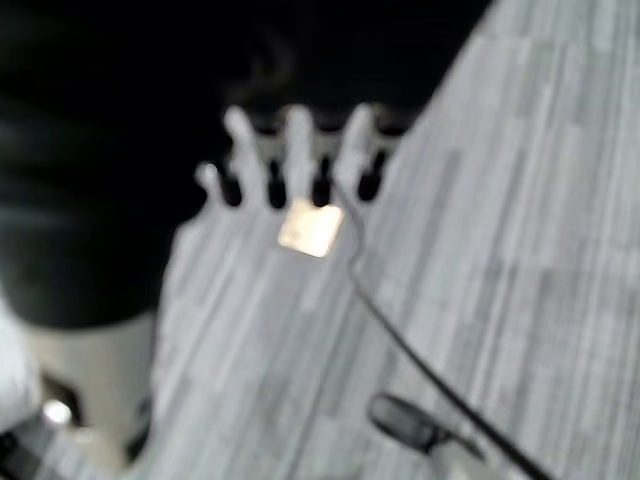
4 cm: is the spot at (23, 271) farther than that from the camera? Yes or no? -> yes
Camera distance of the spot at (453, 319)? Answer in a sentence. -> Its depth is about 59.3 cm.
How far does the camera sit from the spot at (530, 21)? Tell me briefly. -> Looks like 76.9 cm.
If I drew a straight line from the spot at (566, 366) to the spot at (23, 271), how long would it be? Tell me briefly. -> Close to 70.1 cm.
